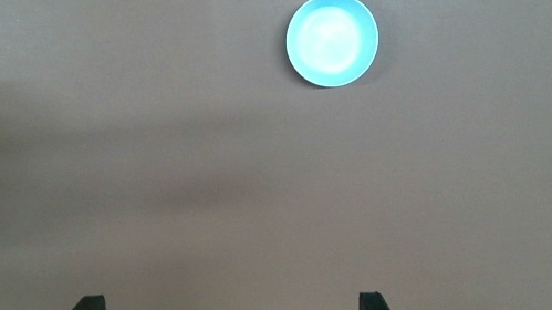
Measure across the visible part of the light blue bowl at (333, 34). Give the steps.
Actual size: about 12.2 cm
Edges: (287, 40), (377, 40)
Size in pixels = 377 - 287 = 90 px
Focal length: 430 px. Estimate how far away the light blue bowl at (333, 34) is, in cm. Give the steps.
Depth = focal length * actual size / size in pixels = 430 * 12.2 / 90 = 58.3 cm
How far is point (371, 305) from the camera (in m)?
0.137
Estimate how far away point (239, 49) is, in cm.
61.5
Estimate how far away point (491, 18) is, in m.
0.591
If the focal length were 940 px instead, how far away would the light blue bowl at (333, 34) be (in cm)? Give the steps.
Depth = focal length * actual size / size in pixels = 940 * 12.2 / 90 = 127.4 cm
